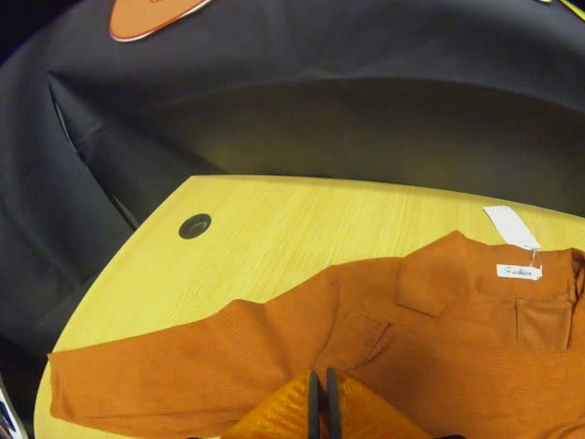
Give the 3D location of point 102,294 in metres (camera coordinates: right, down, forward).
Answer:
(-0.301, 0.115, 0.333)

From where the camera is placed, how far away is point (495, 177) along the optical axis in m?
0.275

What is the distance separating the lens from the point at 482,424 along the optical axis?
10.6cm

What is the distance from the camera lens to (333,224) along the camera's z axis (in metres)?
0.334

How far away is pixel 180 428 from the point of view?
0.162m

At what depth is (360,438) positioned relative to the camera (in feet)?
0.210

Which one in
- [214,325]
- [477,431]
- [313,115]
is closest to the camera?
[477,431]

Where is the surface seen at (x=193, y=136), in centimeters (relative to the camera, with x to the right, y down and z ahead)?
(-16.5, -16.0, 41.3)

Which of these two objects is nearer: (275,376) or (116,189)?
(275,376)

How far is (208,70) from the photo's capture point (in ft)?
0.928

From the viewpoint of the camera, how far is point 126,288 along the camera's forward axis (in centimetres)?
32.9

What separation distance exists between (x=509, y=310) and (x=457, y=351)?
0.080 meters

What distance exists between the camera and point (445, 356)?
0.546 ft

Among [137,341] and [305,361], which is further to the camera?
[137,341]

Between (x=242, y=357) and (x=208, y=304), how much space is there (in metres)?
0.092

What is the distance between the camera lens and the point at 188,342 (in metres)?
0.234

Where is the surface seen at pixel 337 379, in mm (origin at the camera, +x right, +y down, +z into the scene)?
(21, 92, 115)

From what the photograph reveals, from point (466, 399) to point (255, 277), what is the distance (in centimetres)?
25.2

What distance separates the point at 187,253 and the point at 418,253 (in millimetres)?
290

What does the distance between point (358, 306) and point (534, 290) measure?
194mm

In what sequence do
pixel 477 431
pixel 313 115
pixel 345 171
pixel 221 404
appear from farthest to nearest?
1. pixel 345 171
2. pixel 313 115
3. pixel 221 404
4. pixel 477 431

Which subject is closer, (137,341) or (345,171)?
(137,341)

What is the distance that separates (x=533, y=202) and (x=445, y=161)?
0.153 metres
